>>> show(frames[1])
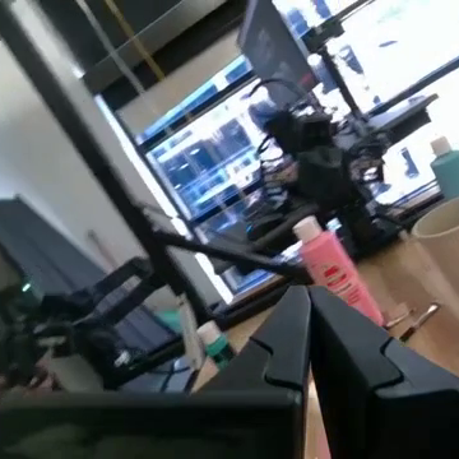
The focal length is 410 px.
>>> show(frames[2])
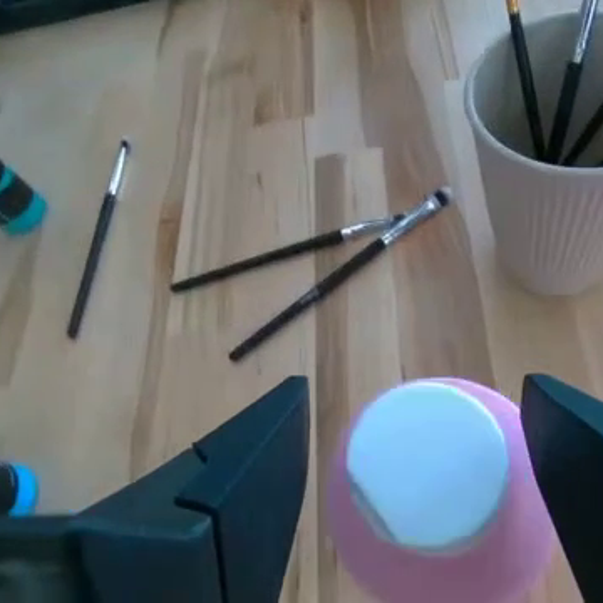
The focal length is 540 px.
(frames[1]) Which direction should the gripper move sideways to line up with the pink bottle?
Right.

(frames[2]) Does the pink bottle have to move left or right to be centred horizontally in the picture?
Left.

